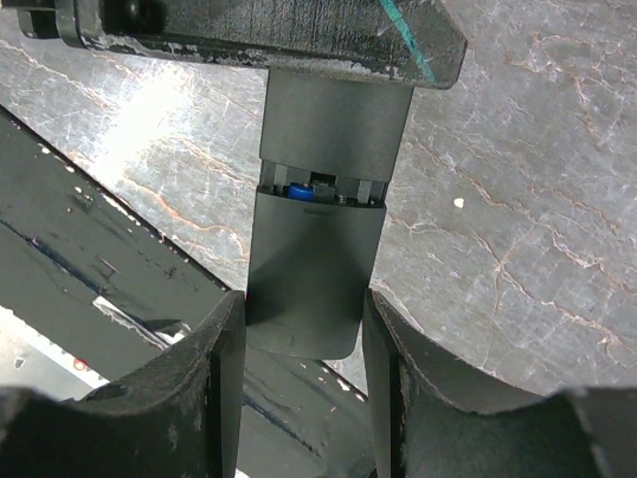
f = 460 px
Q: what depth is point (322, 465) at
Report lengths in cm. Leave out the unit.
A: 36.3
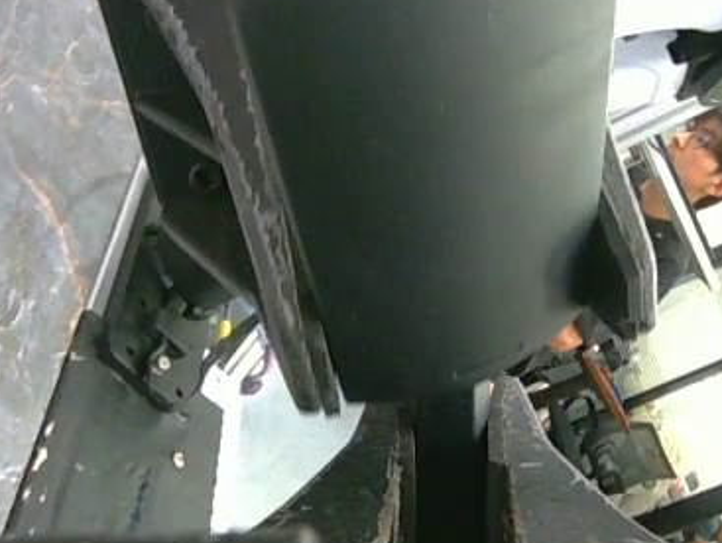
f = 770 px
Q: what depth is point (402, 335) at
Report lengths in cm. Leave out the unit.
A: 9.4
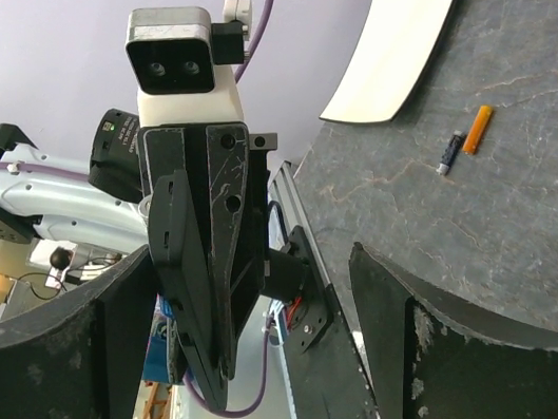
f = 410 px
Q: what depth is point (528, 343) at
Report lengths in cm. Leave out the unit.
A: 6.5
